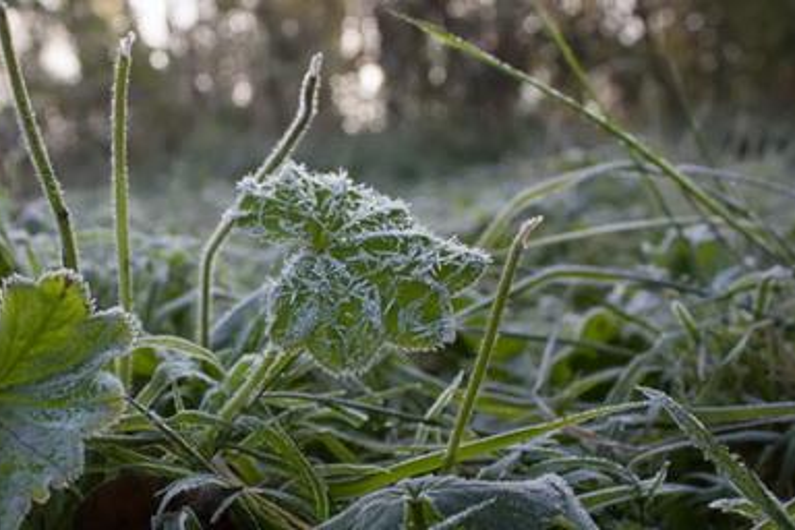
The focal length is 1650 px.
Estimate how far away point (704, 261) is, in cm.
54.7
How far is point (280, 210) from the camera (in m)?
0.313
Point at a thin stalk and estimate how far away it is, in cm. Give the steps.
Location: (601, 125)
Opposite edges: (394, 13), (775, 249)
Span in pixels = √((775 - 394)² + (249 - 13)²) = 448 px
Real span ≈ 11.8 cm
Distance from the camera = focal length × real span / span in pixels = 1650 × 11.8 / 448 = 43.5 cm
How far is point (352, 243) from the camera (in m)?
0.310
